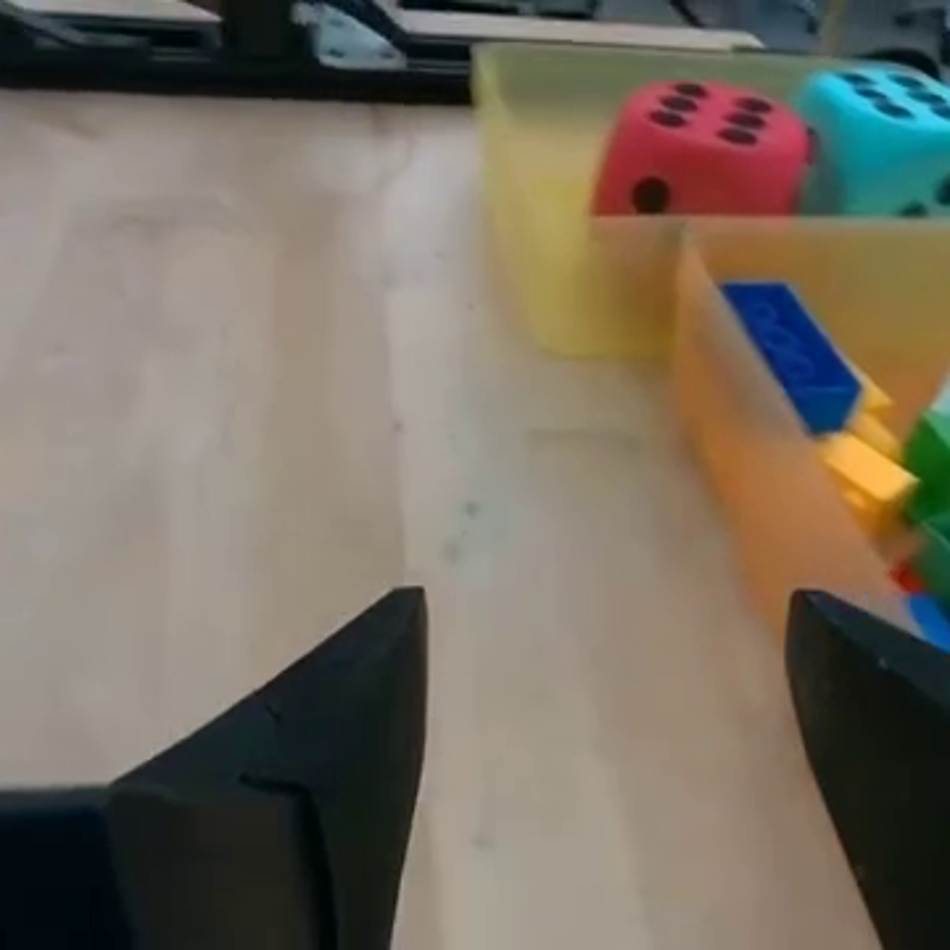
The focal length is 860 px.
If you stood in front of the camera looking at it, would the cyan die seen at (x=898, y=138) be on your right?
no
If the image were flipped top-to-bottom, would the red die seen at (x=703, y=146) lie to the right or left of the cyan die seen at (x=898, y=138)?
left
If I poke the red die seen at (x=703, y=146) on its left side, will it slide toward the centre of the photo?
no
